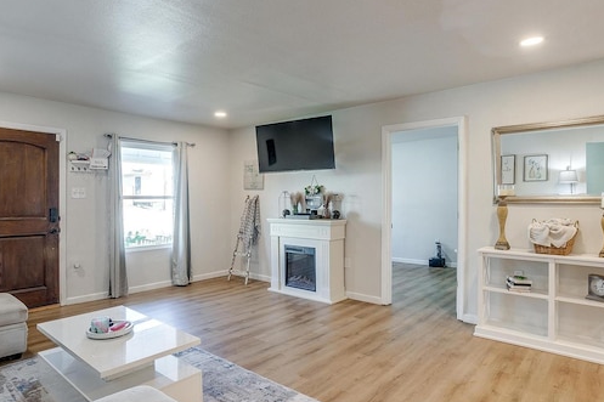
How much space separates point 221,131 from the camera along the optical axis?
247 inches

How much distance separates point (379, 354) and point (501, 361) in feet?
3.09

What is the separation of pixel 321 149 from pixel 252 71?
1696 mm

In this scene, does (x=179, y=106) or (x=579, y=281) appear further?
(x=179, y=106)

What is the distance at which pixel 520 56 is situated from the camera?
314 cm

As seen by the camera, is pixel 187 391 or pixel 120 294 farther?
pixel 120 294

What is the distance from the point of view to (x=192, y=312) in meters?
4.20

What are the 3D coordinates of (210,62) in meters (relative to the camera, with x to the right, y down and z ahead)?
(-0.78, -1.18, 3.20)

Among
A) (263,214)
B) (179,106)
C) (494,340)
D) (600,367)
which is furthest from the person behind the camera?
(263,214)

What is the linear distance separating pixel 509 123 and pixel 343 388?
288 cm

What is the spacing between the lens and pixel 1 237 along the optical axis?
157 inches

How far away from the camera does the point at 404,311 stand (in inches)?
171

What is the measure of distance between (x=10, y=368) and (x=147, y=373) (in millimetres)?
1383

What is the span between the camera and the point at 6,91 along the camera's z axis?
13.2 ft

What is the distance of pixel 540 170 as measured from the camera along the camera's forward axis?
11.7ft

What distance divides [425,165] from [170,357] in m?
6.16

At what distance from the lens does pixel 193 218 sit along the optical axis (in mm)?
5850

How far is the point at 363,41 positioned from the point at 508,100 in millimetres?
1787

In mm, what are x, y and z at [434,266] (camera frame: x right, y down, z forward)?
(2440, 1218, 7048)

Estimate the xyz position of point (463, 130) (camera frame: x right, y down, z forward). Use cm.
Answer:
(166, -72, 396)

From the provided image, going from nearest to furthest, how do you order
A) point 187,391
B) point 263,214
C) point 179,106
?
point 187,391 < point 179,106 < point 263,214

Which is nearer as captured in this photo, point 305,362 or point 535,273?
point 305,362

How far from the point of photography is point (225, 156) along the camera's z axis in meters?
6.34
